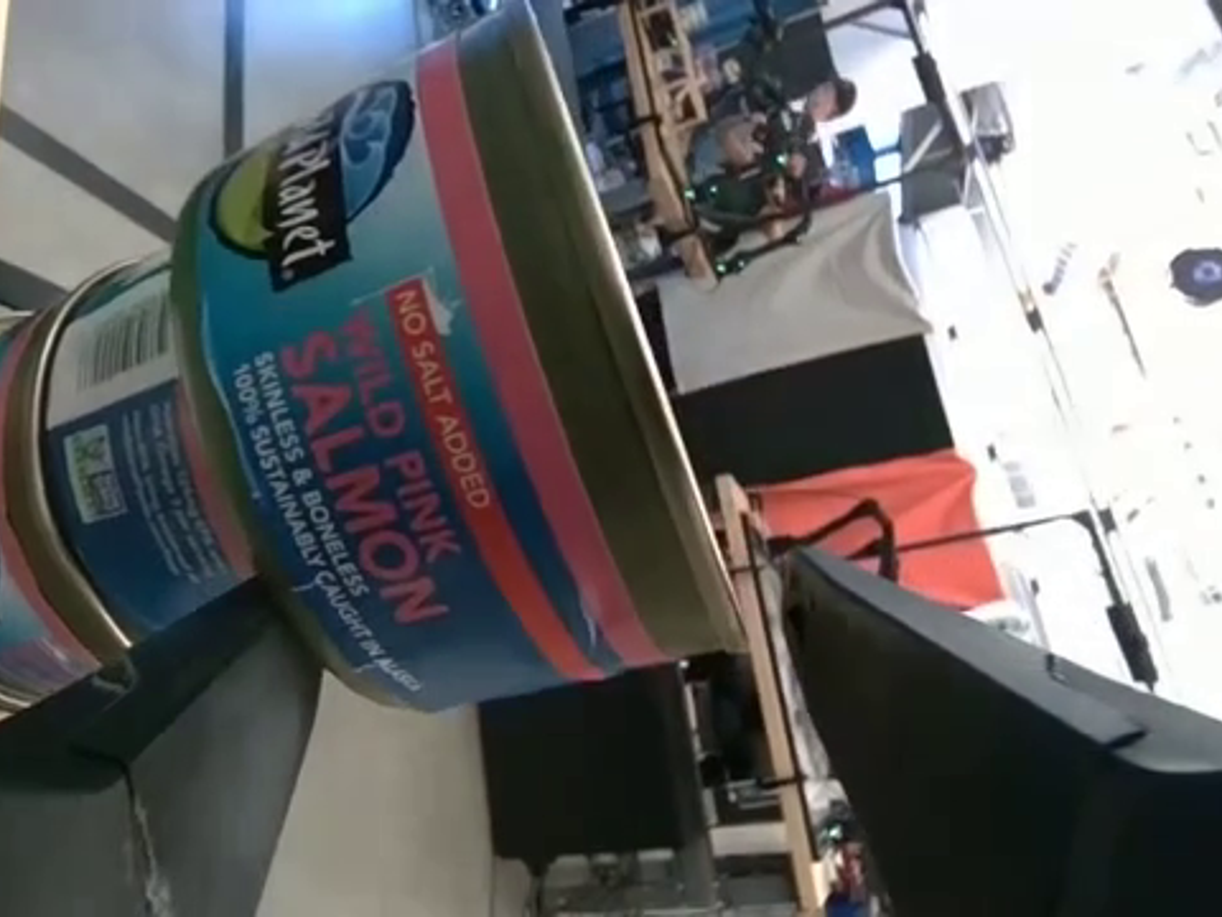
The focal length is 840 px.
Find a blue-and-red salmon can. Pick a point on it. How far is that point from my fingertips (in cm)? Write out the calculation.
Where the fingertips would meet: at (575, 594), depth ≈ 10.9 cm
Blue-and-red salmon can: at (428, 434), depth ≈ 9.0 cm
Ahead = object depth - fingertip depth = 9.0 - 10.9 = -1.9 cm
Right of the fingertips ≈ -1.8 cm
Down from the fingertips ≈ -2.0 cm
Total distance = sqrt(ahead^2 + right^2 + down^2) = sqrt((-1.9)^2 + (-1.8)^2 + (-2.0)^2) = 3.3 cm
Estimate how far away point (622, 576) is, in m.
0.10
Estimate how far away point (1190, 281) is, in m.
3.52
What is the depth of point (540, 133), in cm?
8.8
